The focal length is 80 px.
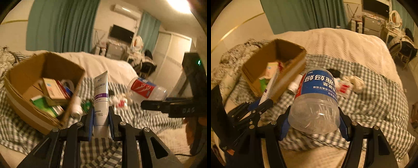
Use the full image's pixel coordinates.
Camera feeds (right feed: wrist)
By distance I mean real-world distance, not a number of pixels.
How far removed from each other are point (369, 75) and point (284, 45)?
44.4 centimetres

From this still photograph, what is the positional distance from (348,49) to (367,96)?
309mm

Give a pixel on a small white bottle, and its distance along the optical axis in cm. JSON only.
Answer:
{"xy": [295, 84], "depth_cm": 33.5}

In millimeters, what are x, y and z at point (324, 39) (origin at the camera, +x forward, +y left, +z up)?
(498, -76, 342)

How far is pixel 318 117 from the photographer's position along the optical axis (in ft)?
0.262

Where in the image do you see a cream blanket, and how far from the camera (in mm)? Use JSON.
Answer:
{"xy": [346, 44], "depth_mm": 428}

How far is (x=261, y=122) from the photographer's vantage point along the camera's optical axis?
0.267 m

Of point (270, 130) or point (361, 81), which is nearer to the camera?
point (270, 130)

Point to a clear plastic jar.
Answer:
(316,103)

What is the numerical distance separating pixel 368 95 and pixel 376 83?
2.69 inches

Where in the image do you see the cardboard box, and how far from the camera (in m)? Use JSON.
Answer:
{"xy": [288, 50], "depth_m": 0.378}

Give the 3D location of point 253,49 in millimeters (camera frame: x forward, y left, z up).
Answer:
(466, 513, 312)

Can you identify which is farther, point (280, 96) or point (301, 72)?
point (301, 72)

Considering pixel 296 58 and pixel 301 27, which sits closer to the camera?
pixel 296 58

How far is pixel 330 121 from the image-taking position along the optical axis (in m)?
0.082

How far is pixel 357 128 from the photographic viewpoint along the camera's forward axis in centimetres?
6.7

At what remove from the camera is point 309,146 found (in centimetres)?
16.5

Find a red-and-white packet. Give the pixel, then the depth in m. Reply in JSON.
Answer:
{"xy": [343, 89], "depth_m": 0.286}

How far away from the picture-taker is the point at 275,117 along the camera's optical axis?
0.283 m

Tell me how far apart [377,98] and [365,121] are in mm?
92

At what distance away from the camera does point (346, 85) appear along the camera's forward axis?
285mm

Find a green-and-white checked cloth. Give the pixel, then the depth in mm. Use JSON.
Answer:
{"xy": [372, 103], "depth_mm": 220}

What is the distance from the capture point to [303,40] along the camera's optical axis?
576 mm
